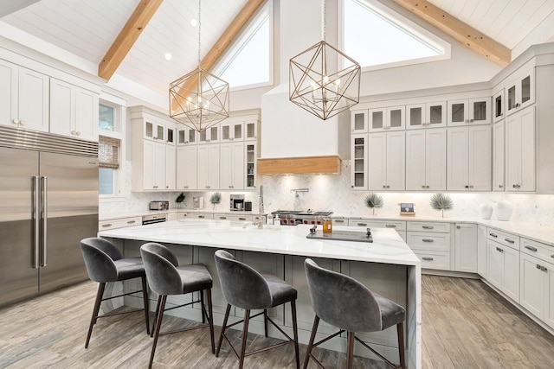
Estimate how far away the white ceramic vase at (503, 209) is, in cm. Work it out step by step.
Opposite edges: (504, 200), (504, 221)
Real span ≈ 30.0 cm
Span in the image = 221 - 200 = 21 px
Focal length ≈ 280 px
Depth = focal length × real span / span in the image = 280 × 30.0 / 21 = 400.0 cm
